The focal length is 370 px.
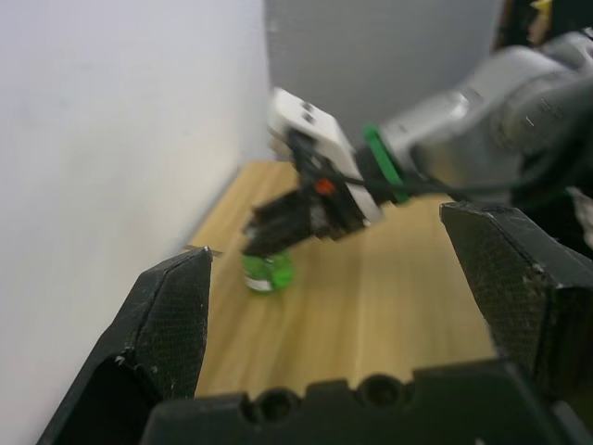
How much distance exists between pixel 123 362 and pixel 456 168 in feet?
0.78

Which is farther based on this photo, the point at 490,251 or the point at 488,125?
the point at 488,125

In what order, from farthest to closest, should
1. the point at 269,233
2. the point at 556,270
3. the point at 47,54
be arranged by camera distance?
the point at 269,233 → the point at 47,54 → the point at 556,270

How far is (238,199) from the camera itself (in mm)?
457

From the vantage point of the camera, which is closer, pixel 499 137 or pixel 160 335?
pixel 160 335

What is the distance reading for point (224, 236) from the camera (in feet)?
1.26

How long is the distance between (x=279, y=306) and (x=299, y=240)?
66 millimetres

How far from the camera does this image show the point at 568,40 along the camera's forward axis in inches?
9.06

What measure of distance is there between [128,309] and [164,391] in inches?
0.68

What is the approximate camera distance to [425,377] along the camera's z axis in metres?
0.06

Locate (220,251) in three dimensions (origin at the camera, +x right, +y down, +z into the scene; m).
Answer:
(-0.077, 0.030, 0.364)

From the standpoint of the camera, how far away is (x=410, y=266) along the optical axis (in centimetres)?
35.9

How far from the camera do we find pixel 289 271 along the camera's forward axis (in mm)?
328

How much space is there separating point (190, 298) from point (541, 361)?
7.3 centimetres

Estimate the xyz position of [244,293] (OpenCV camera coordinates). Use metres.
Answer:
(-0.046, 0.062, 0.316)

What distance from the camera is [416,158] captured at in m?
0.26

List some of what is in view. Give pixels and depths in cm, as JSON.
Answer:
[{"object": "green bottle", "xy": [269, 272], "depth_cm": 31.1}]

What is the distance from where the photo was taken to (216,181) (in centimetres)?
47.5
